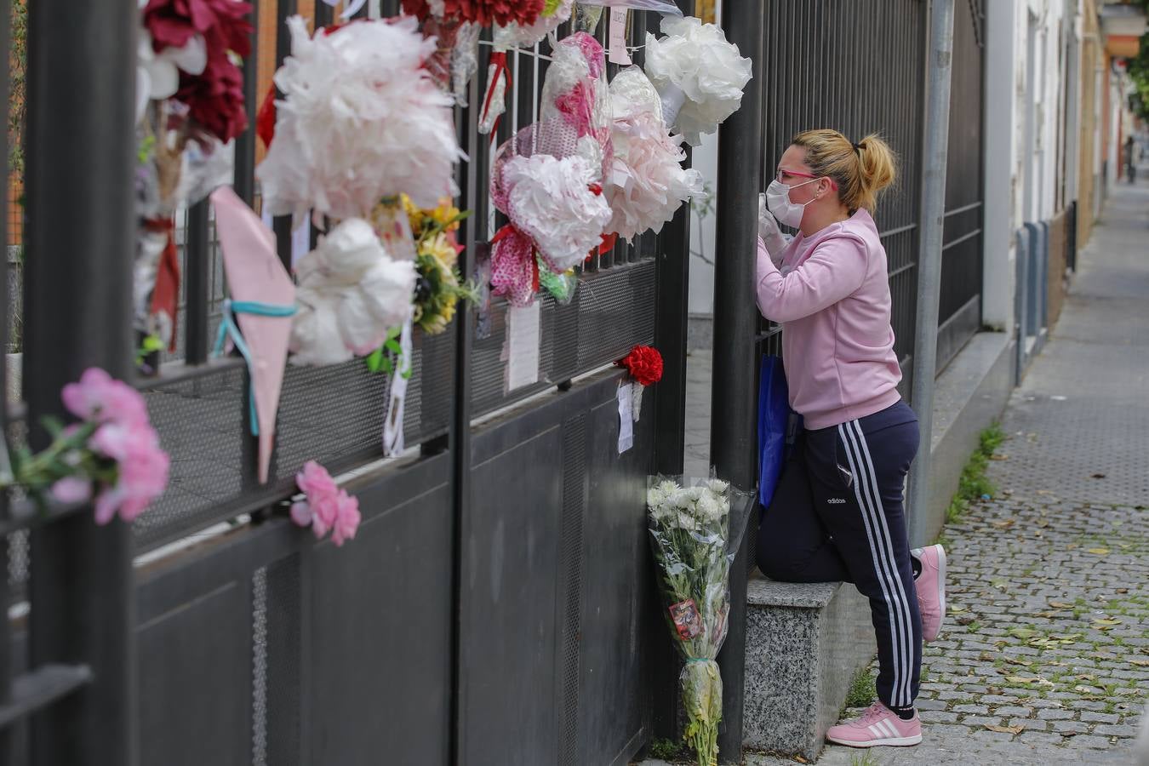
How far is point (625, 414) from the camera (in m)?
7.84
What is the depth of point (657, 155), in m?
6.68
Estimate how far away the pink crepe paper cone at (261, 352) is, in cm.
402.0
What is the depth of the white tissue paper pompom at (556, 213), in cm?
575.4
